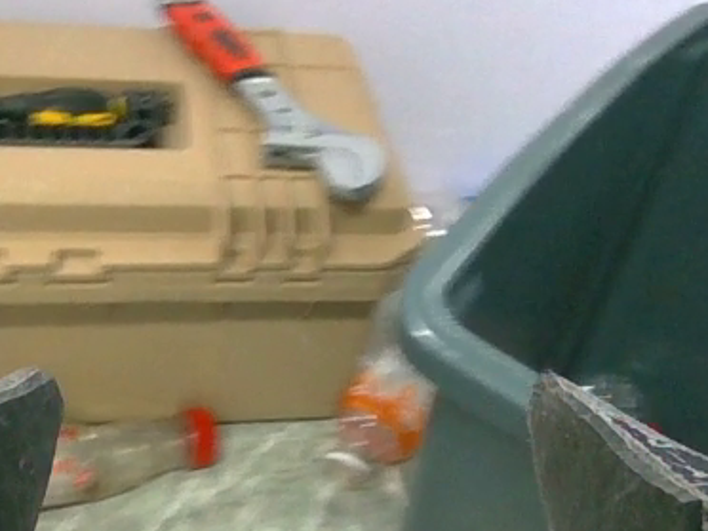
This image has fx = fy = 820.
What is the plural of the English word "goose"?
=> Geese
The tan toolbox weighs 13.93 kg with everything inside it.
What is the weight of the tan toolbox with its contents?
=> The toolbox weighs 13.93 kg with its contents.
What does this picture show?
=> A blurry close view shows a tan toolbox with an adjustable wrench on its lid, plastic bottles on the surface in front of and beside it, and a large dark green-grey bin on the right.
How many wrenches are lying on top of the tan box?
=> There is one wrench on the box.
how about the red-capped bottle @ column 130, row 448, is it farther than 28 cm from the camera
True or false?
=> true
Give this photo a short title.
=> Toolbox, Bottles and Bin Seen from a Gripper.
